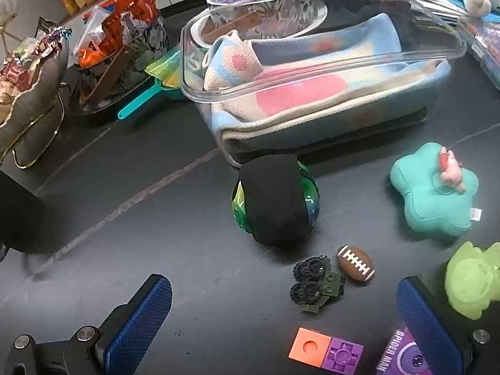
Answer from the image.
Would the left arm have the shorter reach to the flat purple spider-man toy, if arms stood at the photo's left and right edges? No
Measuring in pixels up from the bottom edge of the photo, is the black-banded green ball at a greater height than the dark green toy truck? Yes
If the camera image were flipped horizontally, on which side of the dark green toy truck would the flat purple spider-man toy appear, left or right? Left
